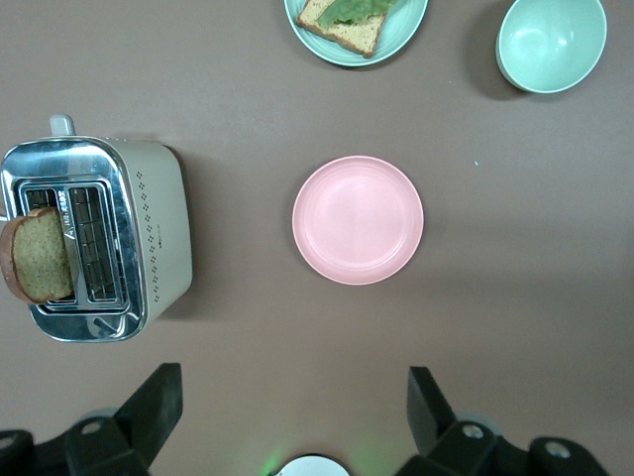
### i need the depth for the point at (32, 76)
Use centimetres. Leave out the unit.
58.5

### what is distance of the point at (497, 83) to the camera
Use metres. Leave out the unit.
0.557

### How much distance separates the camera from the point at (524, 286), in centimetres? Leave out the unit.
61.7

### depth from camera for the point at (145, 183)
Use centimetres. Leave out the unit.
47.5

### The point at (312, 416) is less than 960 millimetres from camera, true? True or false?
true

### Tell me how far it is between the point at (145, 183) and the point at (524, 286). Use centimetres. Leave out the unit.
58.4

